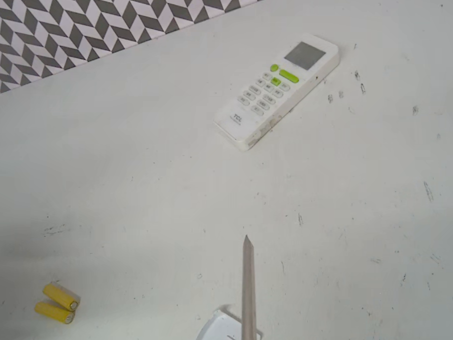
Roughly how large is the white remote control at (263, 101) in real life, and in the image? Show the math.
Real size ≈ 14.5 cm
Endpoints: (226, 136), (327, 42)
Apparent size = sqrt((327 - 226)^2 + (136 - 42)^2) = 138 px
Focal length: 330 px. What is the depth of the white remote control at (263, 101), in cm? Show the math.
Distance from the camera = focal length * real size / apparent size = 330 * 14.5 / 138 = 34.7 cm
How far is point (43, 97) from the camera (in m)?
0.545
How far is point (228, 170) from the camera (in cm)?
33.1
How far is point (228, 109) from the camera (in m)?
0.352
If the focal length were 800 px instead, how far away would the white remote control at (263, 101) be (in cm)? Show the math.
Distance from the camera = focal length * real size / apparent size = 800 * 14.5 / 138 = 84.1 cm
